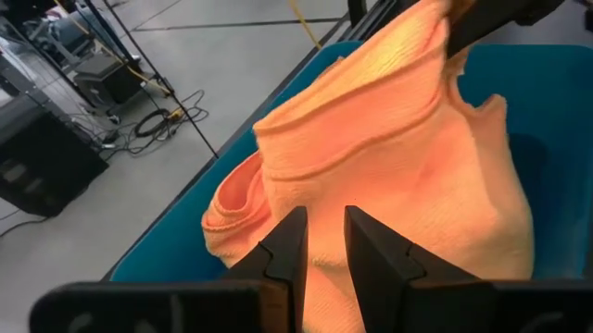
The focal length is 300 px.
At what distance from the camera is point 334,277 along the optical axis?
0.150 m

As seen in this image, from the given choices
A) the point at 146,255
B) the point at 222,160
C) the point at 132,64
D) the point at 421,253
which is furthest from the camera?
the point at 132,64

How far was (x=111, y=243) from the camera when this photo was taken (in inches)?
60.59

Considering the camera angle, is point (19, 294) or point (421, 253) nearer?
point (421, 253)

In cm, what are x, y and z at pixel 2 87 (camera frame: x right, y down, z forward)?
(-186.9, -51.8, 187.4)

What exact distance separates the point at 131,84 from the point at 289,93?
2566mm

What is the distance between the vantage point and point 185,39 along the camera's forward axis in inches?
128.92

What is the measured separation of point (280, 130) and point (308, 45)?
241.0cm

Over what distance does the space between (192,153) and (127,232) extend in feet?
1.900

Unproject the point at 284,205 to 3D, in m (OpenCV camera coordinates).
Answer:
(-0.007, 0.019, 0.155)

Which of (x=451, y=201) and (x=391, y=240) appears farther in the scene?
(x=451, y=201)

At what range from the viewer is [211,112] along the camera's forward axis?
2.092m

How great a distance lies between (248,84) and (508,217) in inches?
87.12

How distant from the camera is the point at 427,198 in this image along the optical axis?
0.141 m

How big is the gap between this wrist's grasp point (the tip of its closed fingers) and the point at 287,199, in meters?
0.046

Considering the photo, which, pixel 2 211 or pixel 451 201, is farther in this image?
pixel 2 211

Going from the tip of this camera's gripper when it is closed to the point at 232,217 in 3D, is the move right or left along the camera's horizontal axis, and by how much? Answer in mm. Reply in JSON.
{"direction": "left", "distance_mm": 51}

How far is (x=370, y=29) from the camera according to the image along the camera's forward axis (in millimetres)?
389

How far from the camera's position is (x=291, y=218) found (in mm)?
93

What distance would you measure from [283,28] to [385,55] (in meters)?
2.868

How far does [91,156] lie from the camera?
194.9 cm

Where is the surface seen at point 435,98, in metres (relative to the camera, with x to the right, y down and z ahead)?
(0.065, -0.034, 0.142)

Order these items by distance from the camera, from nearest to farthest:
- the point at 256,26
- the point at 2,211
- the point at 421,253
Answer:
1. the point at 421,253
2. the point at 2,211
3. the point at 256,26

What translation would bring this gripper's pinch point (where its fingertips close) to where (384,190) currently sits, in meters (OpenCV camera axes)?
(0.032, -0.009, 0.038)

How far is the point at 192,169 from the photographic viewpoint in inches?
68.88

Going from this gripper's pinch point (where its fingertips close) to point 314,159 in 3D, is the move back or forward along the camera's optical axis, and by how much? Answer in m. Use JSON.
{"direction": "forward", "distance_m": 0.038}

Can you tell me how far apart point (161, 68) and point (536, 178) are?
3.249 meters
